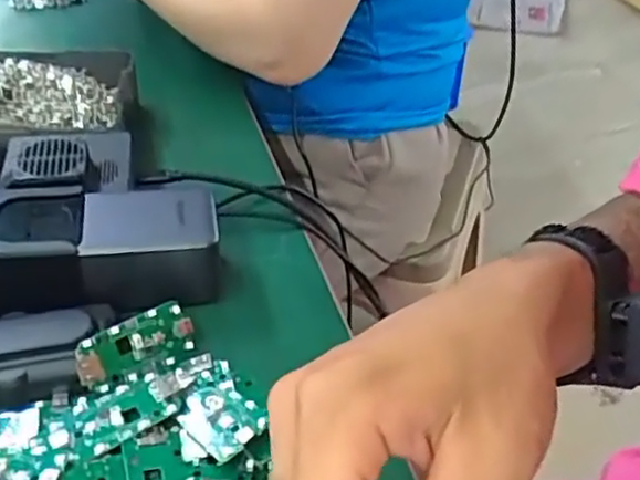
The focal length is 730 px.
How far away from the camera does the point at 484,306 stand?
23.6 centimetres

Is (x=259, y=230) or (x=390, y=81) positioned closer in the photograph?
(x=259, y=230)

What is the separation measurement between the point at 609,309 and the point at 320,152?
0.444 metres

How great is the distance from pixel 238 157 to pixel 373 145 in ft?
0.542

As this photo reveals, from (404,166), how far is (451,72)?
0.115 meters

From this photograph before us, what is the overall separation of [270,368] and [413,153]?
40.6cm

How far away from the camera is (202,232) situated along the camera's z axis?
41.5 cm

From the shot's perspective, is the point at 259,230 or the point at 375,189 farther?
the point at 375,189

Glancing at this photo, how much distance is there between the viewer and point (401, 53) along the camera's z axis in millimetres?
699

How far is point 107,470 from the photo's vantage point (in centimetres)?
34.0

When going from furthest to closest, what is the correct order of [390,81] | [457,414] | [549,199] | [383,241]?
[549,199] → [383,241] → [390,81] → [457,414]

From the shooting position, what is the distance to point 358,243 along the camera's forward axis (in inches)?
30.13

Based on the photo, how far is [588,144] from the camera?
6.111ft

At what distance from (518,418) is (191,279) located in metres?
0.271

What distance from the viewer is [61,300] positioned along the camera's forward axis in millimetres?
416

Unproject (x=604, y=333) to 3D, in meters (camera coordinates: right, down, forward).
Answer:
(0.120, 0.039, 0.304)

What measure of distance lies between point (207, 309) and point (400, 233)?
0.390 meters

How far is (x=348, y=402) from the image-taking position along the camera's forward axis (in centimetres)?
19.4

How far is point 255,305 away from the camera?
442 millimetres

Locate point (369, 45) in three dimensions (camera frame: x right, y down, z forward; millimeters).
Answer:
(47, -181, 678)

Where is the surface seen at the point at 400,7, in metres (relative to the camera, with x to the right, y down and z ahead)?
(0.075, -0.217, 0.677)

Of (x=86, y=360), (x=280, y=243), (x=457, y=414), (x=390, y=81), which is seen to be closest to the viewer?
(x=457, y=414)

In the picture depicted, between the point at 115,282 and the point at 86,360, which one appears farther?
the point at 115,282
